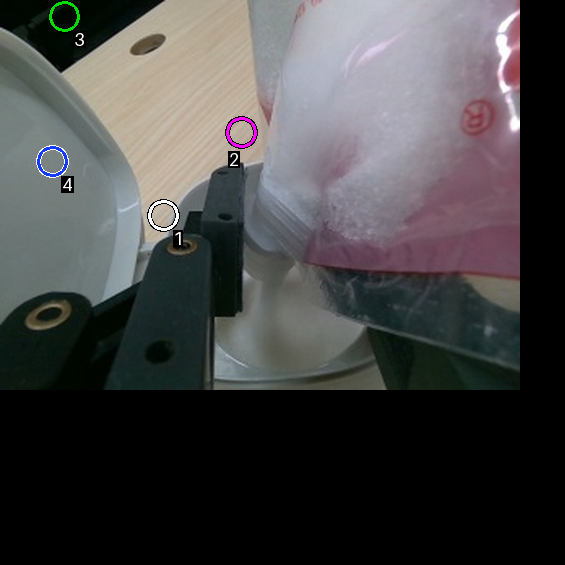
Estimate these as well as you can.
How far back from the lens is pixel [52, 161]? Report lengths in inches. I'd estimate 4.0 in.
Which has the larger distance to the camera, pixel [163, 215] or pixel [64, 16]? Pixel [64, 16] is the farther one.
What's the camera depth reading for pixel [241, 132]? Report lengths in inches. 12.0 in or so.
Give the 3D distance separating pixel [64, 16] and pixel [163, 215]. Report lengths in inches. Somewhere around 49.5 in.
